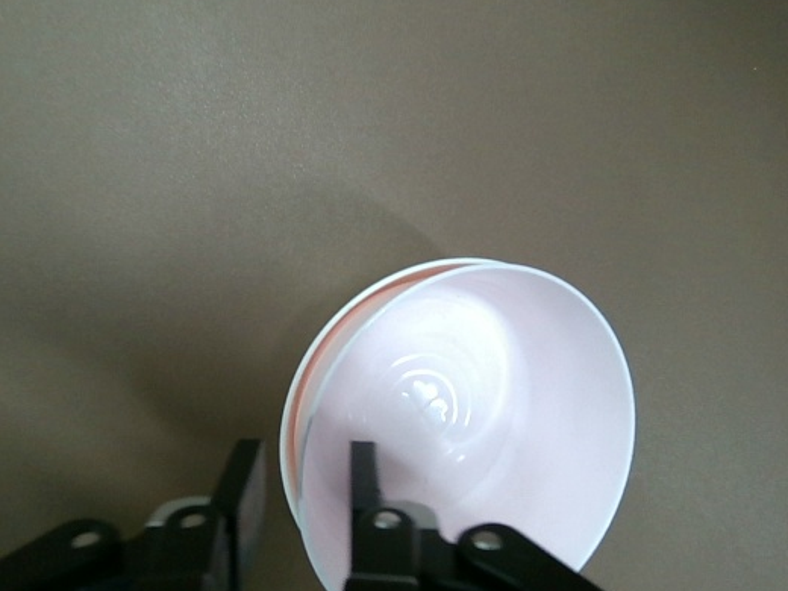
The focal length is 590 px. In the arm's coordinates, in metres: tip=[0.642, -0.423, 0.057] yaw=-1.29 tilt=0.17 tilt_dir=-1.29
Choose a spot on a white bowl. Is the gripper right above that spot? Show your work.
White bowl: pixel (484, 376)
Going straight down, the gripper lands at: (299, 447)
Offset right in the picture: about 0.071 m
Offset up in the picture: about 0.011 m
Picture right, in the arm's axes = (cos(yaw), sin(yaw)) = (cos(-1.29), sin(-1.29)) = (0.277, -0.961)
Picture up, in the arm's axes = (-sin(yaw), cos(yaw)) = (0.961, 0.277)
Move = offset right * picture right + offset up * picture up = 0.071 * (0.277, -0.961) + 0.011 * (0.961, 0.277) = (0.030, -0.065) m
Goal = tip + move = (0.642, -0.423) + (0.030, -0.065) = (0.672, -0.488) m
Length of the move = sqrt(0.030^2 + (-0.065)^2) = 0.072 m
Lined up (within 0.02 m)? 0.072 >= 0.02, so no
